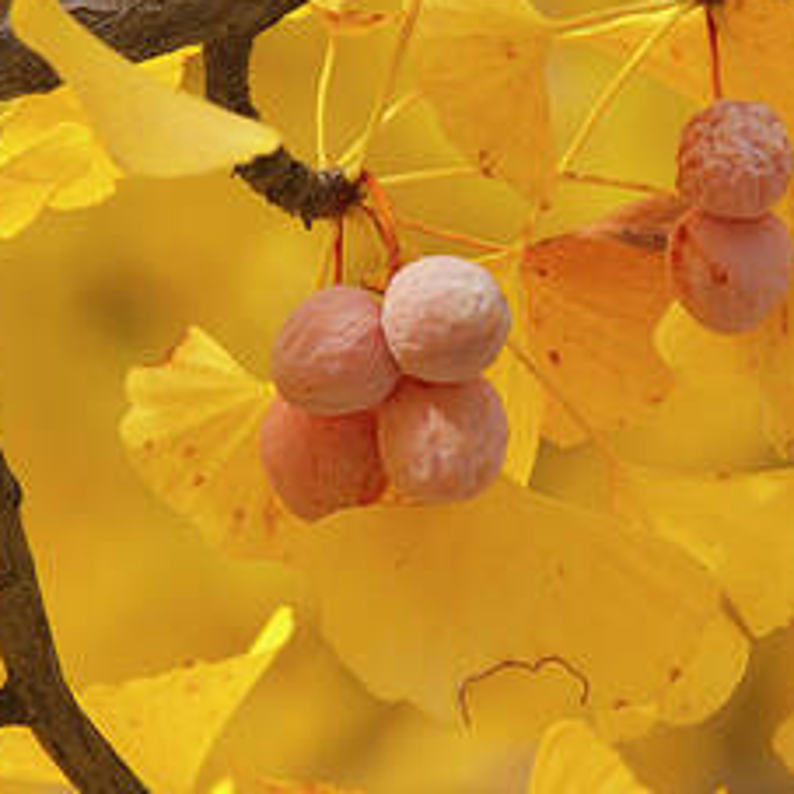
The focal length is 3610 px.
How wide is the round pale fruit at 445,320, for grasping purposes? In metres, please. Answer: 0.023 metres.
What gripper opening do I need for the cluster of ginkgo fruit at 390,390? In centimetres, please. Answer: 4.7 centimetres.
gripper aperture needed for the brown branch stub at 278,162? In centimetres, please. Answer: 0.9 centimetres.
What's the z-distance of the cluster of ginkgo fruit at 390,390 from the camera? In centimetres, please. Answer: 65.5 centimetres.
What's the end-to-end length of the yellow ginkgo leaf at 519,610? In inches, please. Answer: 3.4 inches.
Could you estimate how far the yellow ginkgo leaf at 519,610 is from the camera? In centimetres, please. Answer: 66.8 centimetres.
